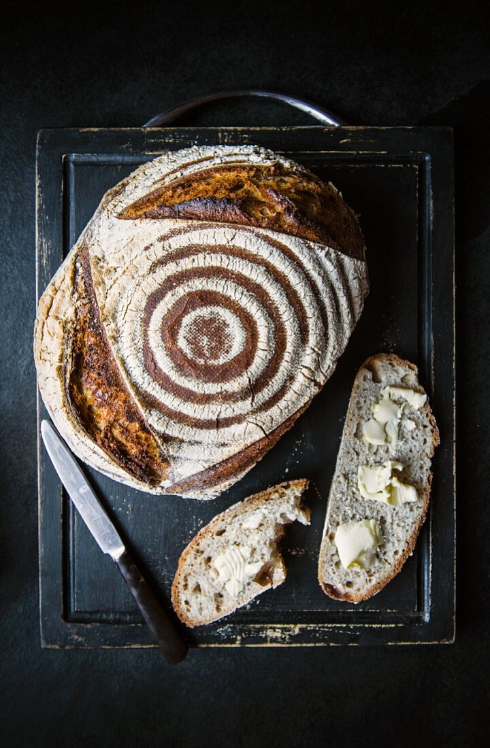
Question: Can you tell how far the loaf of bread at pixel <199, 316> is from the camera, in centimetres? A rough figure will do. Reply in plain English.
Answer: Measured from the camera, the loaf of bread at pixel <199, 316> is 58cm away.

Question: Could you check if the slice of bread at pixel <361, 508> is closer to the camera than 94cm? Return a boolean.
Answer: true

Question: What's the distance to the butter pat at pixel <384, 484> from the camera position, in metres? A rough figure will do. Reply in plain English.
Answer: The distance from the camera to the butter pat at pixel <384, 484> is 0.65m.

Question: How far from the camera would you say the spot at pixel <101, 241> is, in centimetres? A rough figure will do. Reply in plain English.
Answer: In this image, the depth of the spot at pixel <101, 241> is roughly 59cm.

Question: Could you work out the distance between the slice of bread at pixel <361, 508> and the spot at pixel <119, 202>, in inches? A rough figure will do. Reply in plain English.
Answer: The distance of the slice of bread at pixel <361, 508> from the spot at pixel <119, 202> is about 12in.

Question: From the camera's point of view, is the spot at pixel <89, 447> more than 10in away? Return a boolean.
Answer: true

